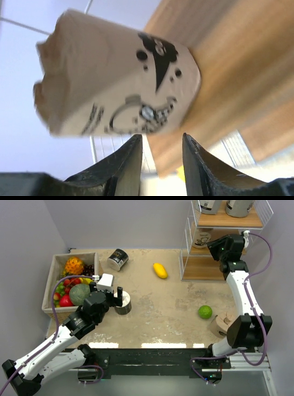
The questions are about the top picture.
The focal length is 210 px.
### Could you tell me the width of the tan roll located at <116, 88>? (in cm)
12.2 cm

